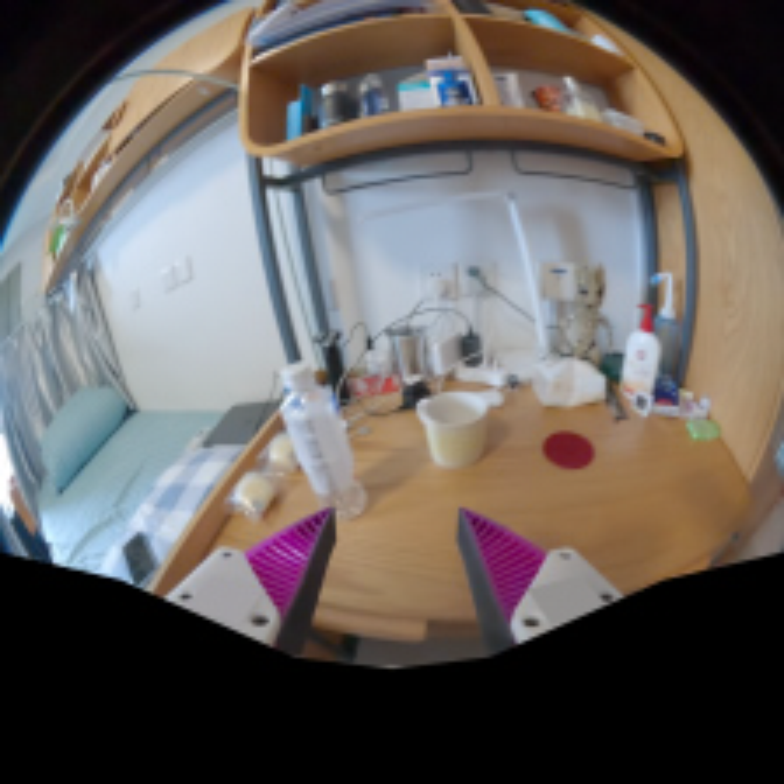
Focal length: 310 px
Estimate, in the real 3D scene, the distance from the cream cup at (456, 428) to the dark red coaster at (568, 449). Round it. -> The estimated distance from the dark red coaster to the cream cup is 8 in.
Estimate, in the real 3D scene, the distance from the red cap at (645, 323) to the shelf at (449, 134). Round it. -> The estimated distance from the shelf to the red cap is 21 in.
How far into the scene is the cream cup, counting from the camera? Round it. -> The cream cup has a depth from the camera of 17 in.
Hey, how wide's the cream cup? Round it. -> Side to side, the width of the cream cup is about 4 in.
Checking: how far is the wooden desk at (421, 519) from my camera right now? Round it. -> The z-distance from the camera to the wooden desk is 15 in.
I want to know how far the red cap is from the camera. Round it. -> In camera coordinates, the red cap has a depth of 18 in.
